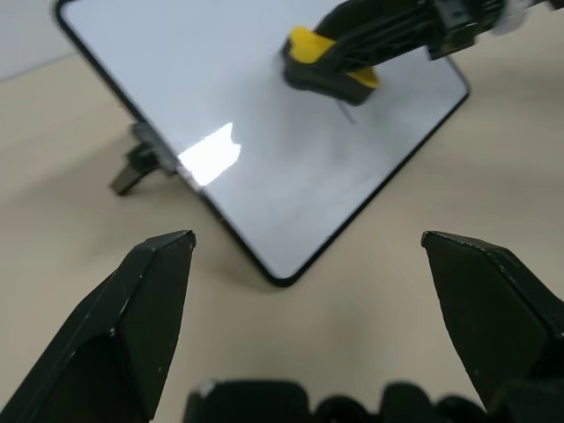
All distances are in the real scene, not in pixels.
Prompt: Calculate the distance from the spot at pixel (x=380, y=84) to the spot at pixel (x=395, y=49).
Response: Around 6.0 cm.

Prompt: So how far away from us is the short thin dark stroke at pixel (x=347, y=115) in this picture?
Response: Around 24.3 cm.

Prompt: Tell me the distance between the spot at pixel (x=115, y=48) and the short thin dark stroke at pixel (x=347, y=115).
Response: Around 14.9 cm.

Prompt: Say how far the spot at pixel (x=166, y=368) is from the spot at pixel (x=279, y=237).
Response: Around 12.6 cm.

Prompt: Estimate the distance from the camera to the spot at pixel (x=380, y=84).
Response: Around 26.5 cm.

